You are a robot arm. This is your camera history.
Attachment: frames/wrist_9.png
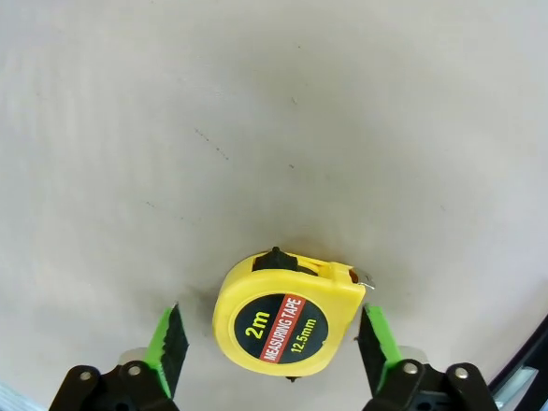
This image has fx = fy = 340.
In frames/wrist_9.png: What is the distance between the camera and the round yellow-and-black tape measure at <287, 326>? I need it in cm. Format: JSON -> {"estimate_cm": 13.3}
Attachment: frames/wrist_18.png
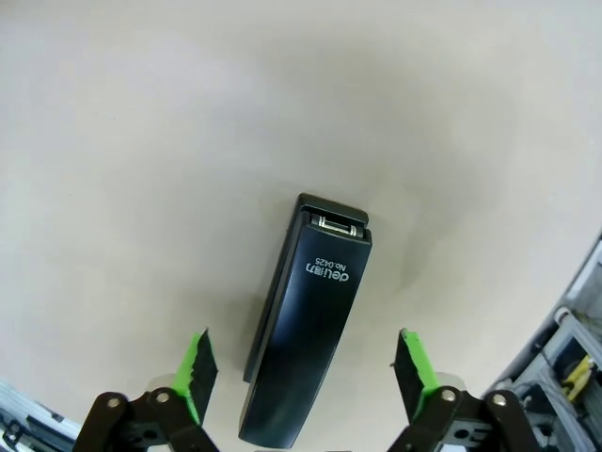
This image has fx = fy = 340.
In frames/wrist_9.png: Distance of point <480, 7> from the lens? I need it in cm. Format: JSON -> {"estimate_cm": 10.6}
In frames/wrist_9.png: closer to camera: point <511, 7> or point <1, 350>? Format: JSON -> {"estimate": "point <511, 7>"}
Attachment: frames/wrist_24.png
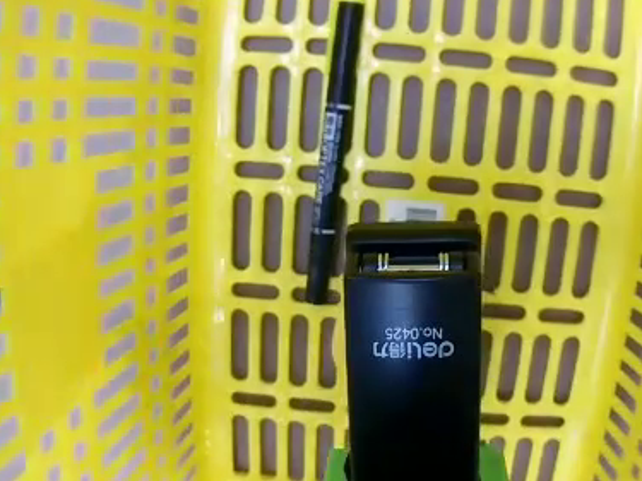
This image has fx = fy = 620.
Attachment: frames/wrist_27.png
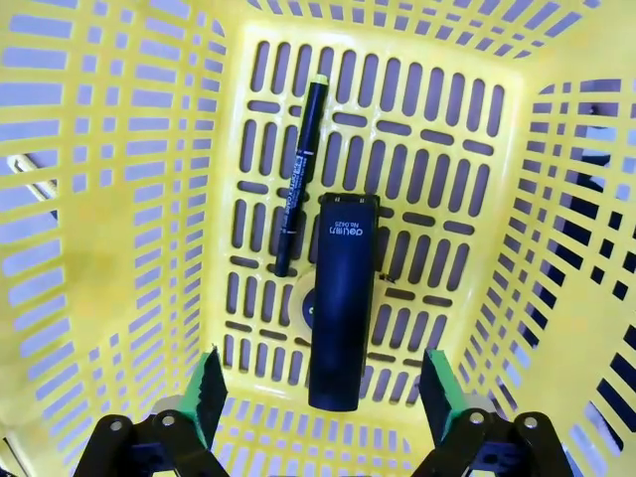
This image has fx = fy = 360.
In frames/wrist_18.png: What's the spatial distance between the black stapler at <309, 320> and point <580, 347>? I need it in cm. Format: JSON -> {"estimate_cm": 171.2}
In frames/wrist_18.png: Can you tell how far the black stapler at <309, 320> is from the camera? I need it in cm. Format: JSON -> {"estimate_cm": 12.6}
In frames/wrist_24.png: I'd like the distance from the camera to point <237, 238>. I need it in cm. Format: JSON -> {"estimate_cm": 27.4}
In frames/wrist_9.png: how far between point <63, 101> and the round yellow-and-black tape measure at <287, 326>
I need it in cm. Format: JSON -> {"estimate_cm": 13.4}
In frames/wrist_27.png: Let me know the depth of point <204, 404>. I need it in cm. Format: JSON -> {"estimate_cm": 11.0}
